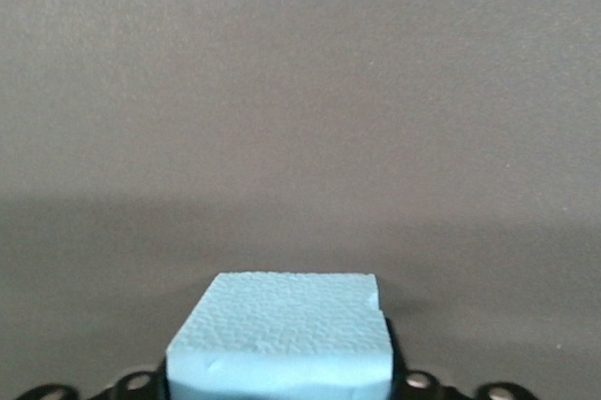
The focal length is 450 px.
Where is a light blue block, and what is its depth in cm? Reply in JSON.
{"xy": [280, 356], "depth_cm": 10.9}
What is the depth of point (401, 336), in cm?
16.8
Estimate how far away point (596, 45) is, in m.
0.15
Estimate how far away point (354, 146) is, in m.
0.16
